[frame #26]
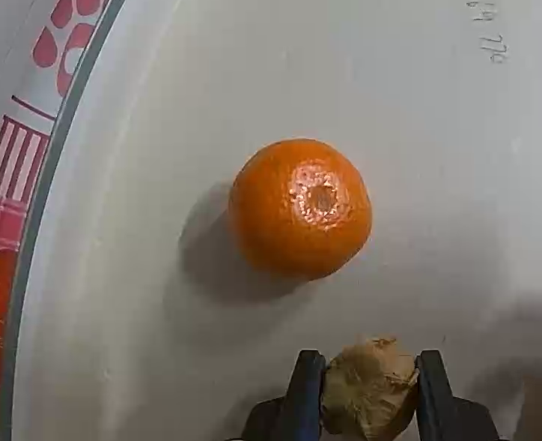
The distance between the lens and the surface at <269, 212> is 4.4 inches.
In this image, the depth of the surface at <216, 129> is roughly 6.0 inches.
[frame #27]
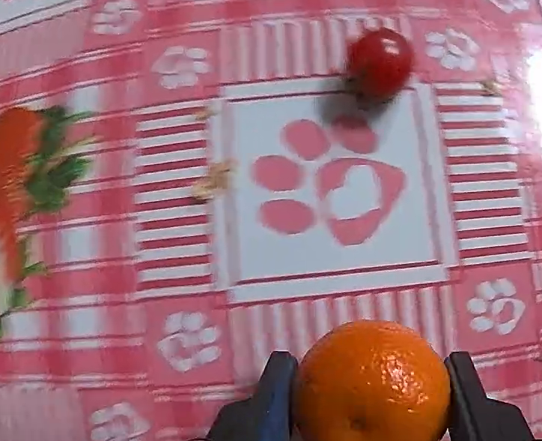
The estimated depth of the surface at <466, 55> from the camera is 6.0 inches.
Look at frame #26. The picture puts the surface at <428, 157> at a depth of 5.5 inches.
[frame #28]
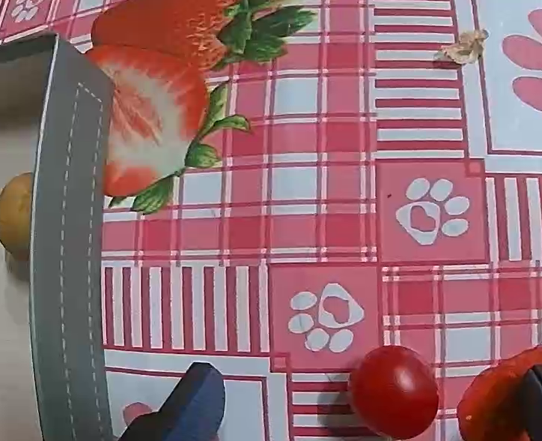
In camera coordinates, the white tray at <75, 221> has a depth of 4.8 inches.
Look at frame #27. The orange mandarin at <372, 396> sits 3.7 inches from the camera.
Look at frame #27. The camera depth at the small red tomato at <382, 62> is 5.3 inches.
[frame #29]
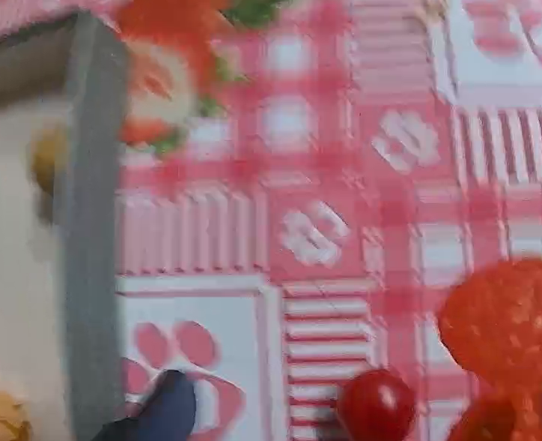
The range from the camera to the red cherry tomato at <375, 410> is 4.3 inches.
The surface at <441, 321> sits 5.0 inches from the camera.
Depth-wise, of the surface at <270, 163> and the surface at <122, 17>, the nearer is the surface at <270, 163>.
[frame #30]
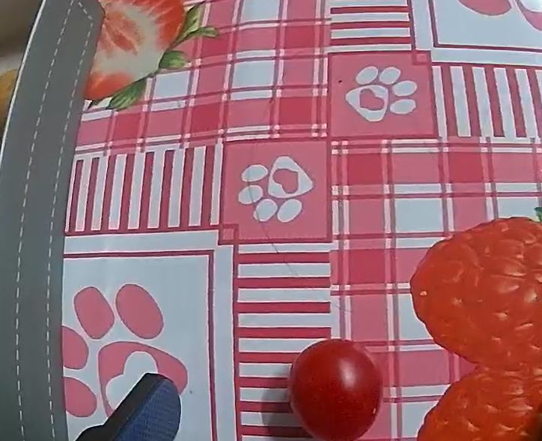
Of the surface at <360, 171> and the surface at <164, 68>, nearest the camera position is the surface at <360, 171>.
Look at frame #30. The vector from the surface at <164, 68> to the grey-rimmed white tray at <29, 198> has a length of 2.3 inches.
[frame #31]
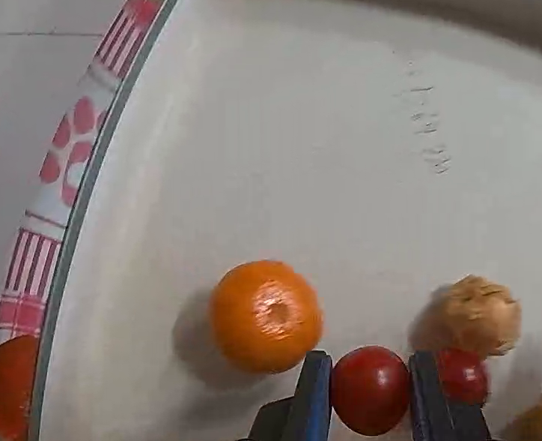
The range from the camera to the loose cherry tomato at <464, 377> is 5.5 inches.
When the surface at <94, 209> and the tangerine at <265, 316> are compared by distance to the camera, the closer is the tangerine at <265, 316>.
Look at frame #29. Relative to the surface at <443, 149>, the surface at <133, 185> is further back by 0.9 inches.
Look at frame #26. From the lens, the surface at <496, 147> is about 5.4 inches away.
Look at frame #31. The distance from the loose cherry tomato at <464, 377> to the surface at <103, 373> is 5.6 inches.
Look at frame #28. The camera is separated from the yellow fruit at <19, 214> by 4.5 inches.
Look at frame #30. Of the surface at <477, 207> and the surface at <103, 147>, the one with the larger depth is the surface at <103, 147>.
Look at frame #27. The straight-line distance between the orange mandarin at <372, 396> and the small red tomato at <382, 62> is 3.8 inches.
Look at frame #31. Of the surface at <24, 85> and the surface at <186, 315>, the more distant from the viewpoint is the surface at <24, 85>.
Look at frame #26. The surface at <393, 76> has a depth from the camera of 5.7 inches.
